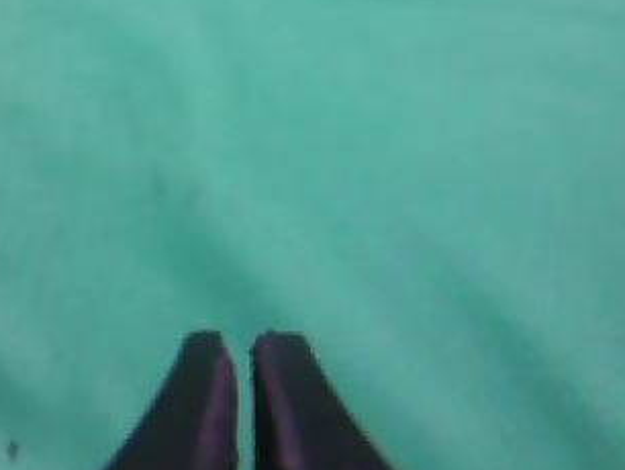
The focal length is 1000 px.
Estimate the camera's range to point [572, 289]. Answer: 30.6cm
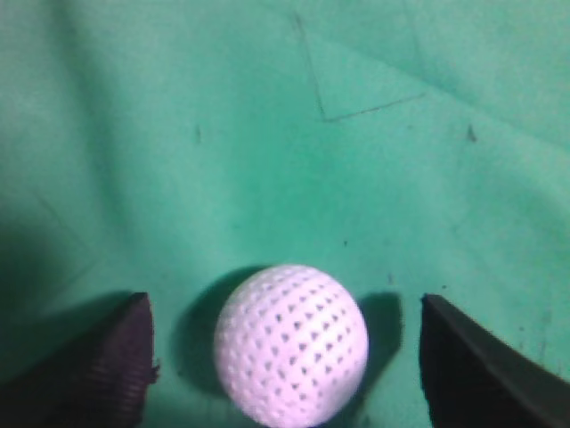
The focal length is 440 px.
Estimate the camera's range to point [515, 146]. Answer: 13.7cm
